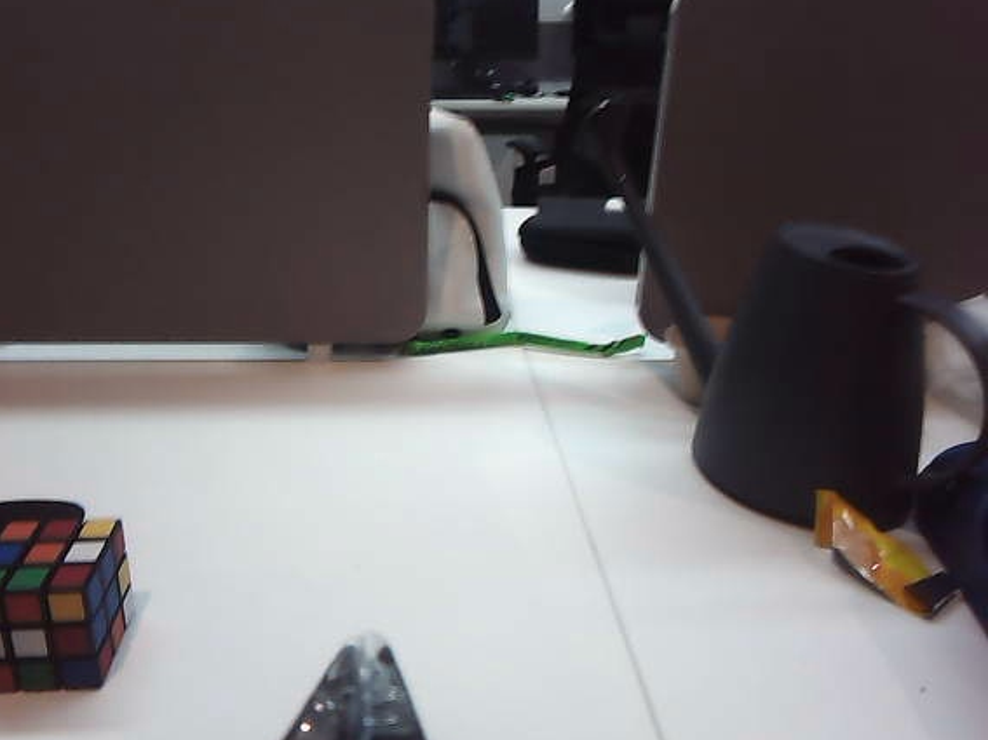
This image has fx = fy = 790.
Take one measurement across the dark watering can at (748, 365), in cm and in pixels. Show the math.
Actual size ≈ 18.6 cm
Endpoints: (697, 466), (818, 227)
Size in pixels = √((818 − 697)² + (466 − 227)²) = 268 px
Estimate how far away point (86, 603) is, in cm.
36.7
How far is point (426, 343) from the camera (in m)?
0.78
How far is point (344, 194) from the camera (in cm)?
68.6
